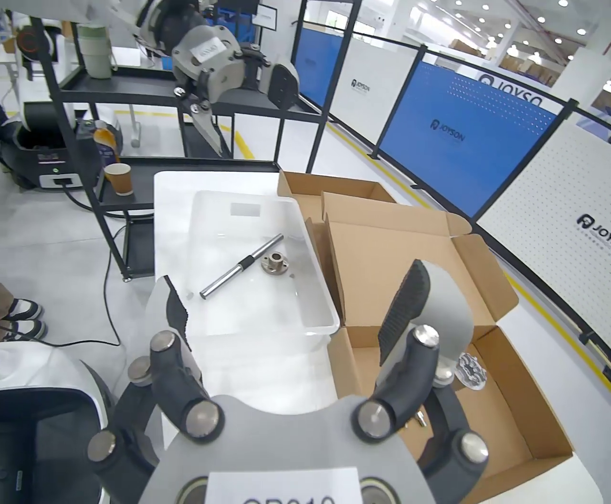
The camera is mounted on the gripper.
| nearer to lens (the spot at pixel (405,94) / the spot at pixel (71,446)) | the spot at pixel (71,446) |
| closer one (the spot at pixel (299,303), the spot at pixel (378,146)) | the spot at pixel (299,303) |
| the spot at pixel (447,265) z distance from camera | 45 cm |
